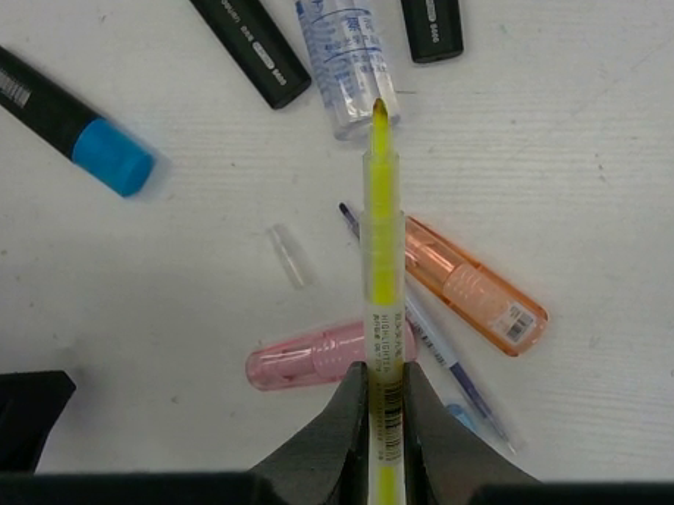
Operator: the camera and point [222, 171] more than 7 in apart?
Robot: Yes.
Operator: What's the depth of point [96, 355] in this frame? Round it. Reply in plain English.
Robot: It's roughly 12 in from the lens.
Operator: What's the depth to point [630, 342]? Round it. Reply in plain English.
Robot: Approximately 10 in.
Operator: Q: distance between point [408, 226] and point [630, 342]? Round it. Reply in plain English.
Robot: That's roughly 5 in.
